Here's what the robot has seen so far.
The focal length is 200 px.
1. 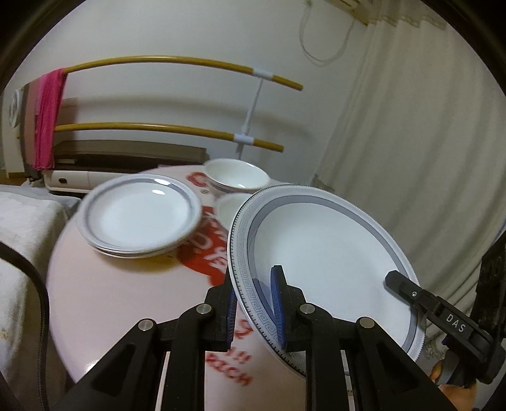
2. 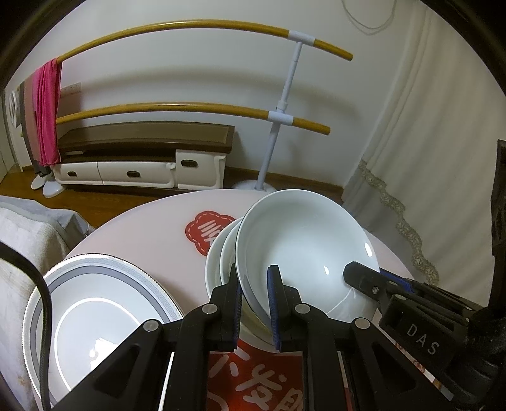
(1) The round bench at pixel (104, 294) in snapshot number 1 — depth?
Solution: 18.7 cm
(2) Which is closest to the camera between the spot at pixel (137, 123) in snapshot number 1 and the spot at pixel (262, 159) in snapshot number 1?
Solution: the spot at pixel (137, 123) in snapshot number 1
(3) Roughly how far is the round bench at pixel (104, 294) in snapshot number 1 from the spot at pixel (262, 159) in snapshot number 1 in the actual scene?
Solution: 165.4 cm
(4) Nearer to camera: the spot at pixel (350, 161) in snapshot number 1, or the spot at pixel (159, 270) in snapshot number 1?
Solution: the spot at pixel (159, 270) in snapshot number 1
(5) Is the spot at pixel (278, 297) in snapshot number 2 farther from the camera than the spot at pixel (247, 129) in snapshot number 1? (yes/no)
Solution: no
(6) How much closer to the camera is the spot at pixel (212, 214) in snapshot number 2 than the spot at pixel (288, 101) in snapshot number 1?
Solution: 112.1 cm
